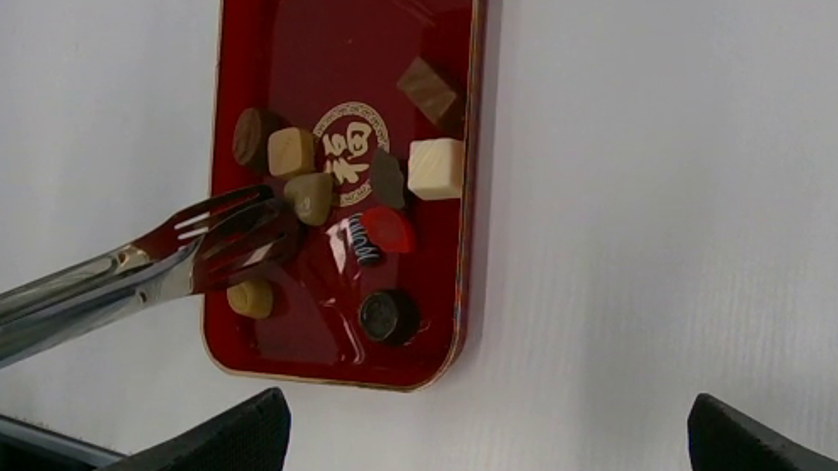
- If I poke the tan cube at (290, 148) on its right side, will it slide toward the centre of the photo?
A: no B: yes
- A
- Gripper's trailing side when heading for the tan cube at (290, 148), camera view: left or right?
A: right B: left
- A
